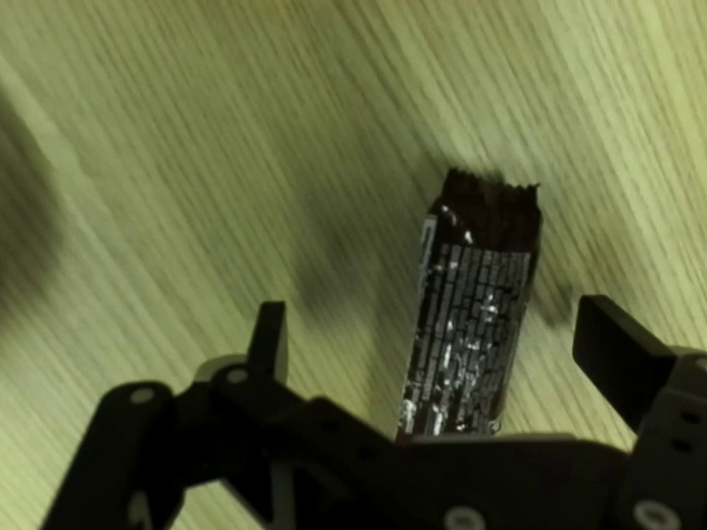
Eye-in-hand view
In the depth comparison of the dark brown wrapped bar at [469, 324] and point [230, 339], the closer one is the dark brown wrapped bar at [469, 324].
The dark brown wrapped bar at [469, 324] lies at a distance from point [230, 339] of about 7.7cm.
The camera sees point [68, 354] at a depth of 17.6cm.
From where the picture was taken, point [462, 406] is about 15.7cm away.
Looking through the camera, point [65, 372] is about 17.8cm away.
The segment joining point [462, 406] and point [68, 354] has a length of 12.8cm.
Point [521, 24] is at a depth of 14.8cm.
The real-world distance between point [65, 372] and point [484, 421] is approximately 13.7cm.
